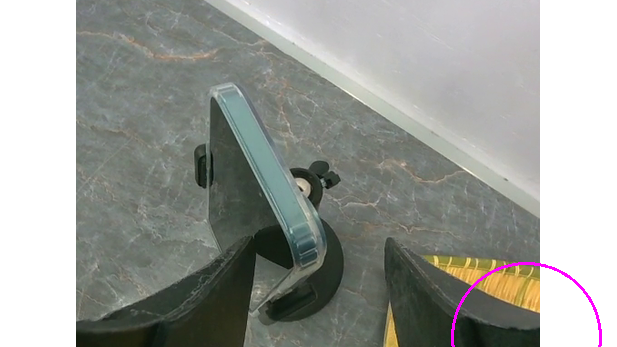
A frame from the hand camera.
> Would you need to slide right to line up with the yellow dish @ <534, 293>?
Yes
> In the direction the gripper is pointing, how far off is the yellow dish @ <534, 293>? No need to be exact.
7 cm
